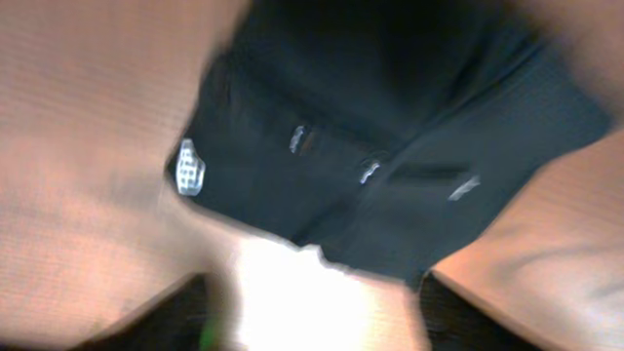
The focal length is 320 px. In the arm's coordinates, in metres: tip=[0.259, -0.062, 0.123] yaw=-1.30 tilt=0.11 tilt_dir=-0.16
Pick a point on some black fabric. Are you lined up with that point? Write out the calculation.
Black fabric: pixel (421, 88)
Going straight down, the gripper lands at: (304, 163)
Gap right in the picture ≈ 0.074 m
Gap up in the picture ≈ 0.048 m
Picture right, in the arm's axes = (cos(yaw), sin(yaw)) = (cos(-1.30), sin(-1.30)) = (0.267, -0.964)
Picture up, in the arm's axes = (-sin(yaw), cos(yaw)) = (0.964, 0.267)
Move = gap right · picture right + gap up · picture up = 0.074 · (0.267, -0.964) + 0.048 · (0.964, 0.267) = (0.066, -0.059) m
New position = tip + move = (0.259, -0.062) + (0.066, -0.059) = (0.325, -0.121) m
Length of the move = √(0.066² + (-0.059)²) = 0.089 m
Lined up (within 0.02 m)? 0.089 ≥ 0.02, so no
